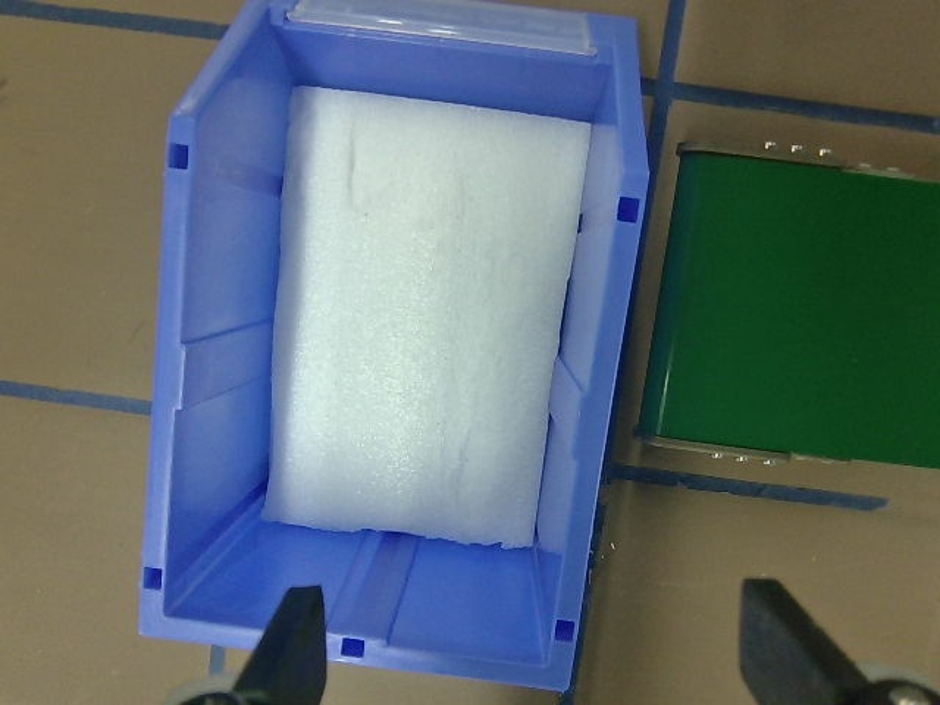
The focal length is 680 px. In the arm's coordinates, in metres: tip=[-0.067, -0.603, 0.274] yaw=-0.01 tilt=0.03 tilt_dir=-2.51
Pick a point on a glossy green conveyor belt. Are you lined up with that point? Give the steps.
Glossy green conveyor belt: at (798, 334)
Going straight down, the gripper lands at: (506, 397)
Offset right in the picture: about 0.156 m
Offset up in the picture: about 0.041 m
Picture right, in the arm's axes = (cos(yaw), sin(yaw)) = (cos(-0.01), sin(-0.01)) = (1.000, -0.010)
Picture up, in the arm's axes = (-sin(yaw), cos(yaw)) = (0.010, 1.000)
Move = offset right * picture right + offset up * picture up = 0.156 * (1.000, -0.010) + 0.041 * (0.010, 1.000) = (0.156, 0.039) m
New position = tip + move = (-0.067, -0.603) + (0.156, 0.039) = (0.089, -0.564) m
Distance to move = sqrt(0.156^2 + 0.039^2) = 0.161 m
Lined up (within 0.02 m)? 0.161 >= 0.02, so no
